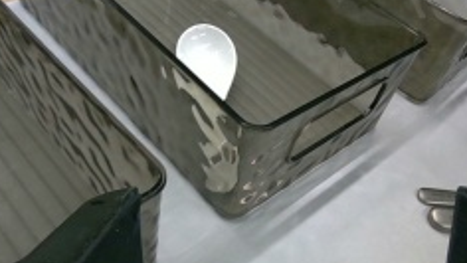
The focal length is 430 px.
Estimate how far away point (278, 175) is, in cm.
24.1
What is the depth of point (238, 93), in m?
0.310
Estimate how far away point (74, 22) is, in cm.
27.2
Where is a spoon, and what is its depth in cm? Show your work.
Location: (206, 52)
Opposite edges: (186, 30), (233, 76)
Span in the image = sqrt((233 - 186)**2 + (76 - 30)**2) = 66 px
Physical span ~ 4.7 cm
Depth = focal length * physical span / span in the image = 430 * 4.7 / 66 = 30.6 cm
